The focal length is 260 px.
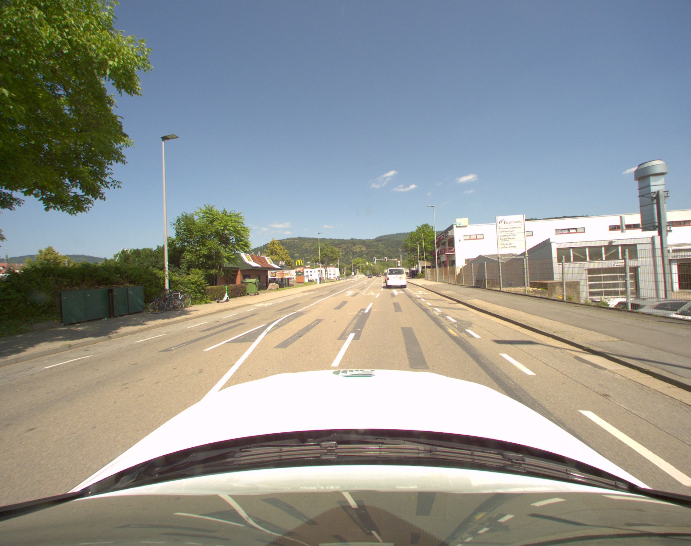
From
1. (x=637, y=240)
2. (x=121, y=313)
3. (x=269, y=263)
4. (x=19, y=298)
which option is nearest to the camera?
(x=19, y=298)

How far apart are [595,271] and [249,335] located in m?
27.7

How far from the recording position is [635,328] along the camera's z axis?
5312 mm

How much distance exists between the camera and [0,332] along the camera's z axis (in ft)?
25.2

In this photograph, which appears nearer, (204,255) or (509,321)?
(509,321)

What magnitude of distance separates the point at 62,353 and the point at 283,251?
6627 centimetres

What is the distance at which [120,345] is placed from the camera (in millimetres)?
6923

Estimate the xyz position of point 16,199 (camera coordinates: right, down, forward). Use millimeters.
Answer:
(-12870, -2734, 9963)

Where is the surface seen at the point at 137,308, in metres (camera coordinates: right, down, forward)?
(-9.91, 1.70, 12.03)

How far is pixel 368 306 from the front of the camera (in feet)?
37.5

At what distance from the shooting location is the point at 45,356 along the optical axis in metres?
6.38

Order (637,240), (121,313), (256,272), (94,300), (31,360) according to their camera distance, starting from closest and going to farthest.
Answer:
1. (31,360)
2. (94,300)
3. (121,313)
4. (637,240)
5. (256,272)

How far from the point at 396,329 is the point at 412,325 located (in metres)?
0.87

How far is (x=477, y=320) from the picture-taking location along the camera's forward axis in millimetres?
7800

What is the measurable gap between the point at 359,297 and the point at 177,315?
374 inches

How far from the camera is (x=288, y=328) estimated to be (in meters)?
7.40

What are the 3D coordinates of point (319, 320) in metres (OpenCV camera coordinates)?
(-1.02, 1.60, 8.56)

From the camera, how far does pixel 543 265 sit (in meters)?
18.7

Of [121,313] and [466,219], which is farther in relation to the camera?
[466,219]

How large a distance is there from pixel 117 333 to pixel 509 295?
15267mm

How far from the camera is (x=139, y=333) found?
880cm

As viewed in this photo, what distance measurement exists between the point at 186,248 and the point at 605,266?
90.9ft

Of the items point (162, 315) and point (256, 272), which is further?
point (256, 272)
